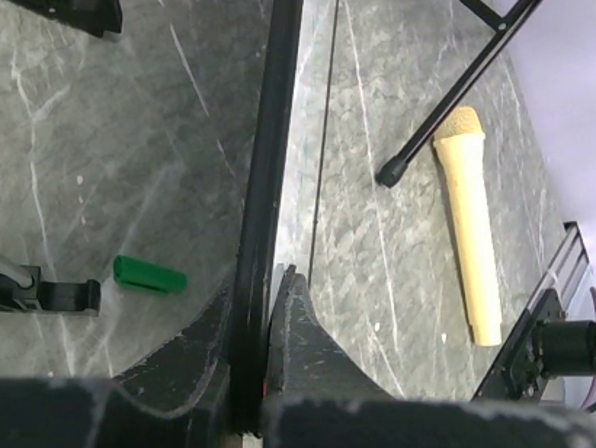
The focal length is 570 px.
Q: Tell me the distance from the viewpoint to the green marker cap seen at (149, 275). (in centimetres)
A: 30.0 cm
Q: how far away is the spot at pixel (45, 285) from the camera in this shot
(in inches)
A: 9.6 in
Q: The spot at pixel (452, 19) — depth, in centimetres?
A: 67.6 cm
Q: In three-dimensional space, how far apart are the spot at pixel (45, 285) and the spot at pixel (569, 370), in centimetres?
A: 59.3 cm
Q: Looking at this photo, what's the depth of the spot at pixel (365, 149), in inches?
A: 19.1 in
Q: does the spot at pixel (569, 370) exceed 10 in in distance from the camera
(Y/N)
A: Y
